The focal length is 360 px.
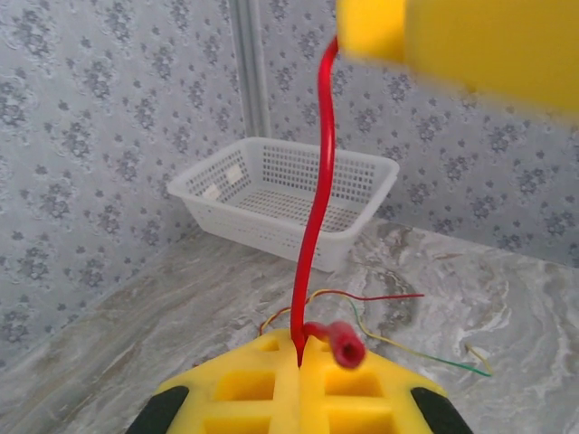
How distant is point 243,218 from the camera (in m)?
0.541

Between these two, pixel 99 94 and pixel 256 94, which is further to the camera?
pixel 256 94

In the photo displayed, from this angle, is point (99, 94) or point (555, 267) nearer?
point (99, 94)

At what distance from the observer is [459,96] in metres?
0.563

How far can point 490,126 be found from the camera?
561 millimetres

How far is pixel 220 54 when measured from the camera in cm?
66.3

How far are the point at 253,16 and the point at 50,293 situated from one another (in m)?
0.579

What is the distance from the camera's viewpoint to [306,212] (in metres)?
0.701

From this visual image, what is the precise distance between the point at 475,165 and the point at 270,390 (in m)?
0.631

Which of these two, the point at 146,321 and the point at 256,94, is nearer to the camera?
the point at 146,321

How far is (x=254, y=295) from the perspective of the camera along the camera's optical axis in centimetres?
53.0

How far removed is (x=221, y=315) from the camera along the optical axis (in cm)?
50.2

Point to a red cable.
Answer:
[322, 182]

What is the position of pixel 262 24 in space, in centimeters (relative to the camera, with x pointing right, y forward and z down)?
(-5.9, 67.5, -36.9)

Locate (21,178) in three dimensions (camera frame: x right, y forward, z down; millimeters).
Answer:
(-333, 429, -48)

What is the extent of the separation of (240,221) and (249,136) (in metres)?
0.299

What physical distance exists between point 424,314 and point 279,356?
18.00 inches

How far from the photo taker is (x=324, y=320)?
0.483 metres
